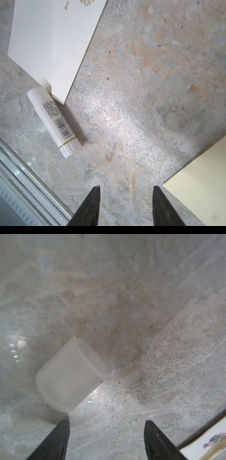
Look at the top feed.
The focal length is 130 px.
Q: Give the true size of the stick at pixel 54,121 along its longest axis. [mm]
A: Around 88 mm
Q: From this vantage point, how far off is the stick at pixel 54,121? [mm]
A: Around 156 mm
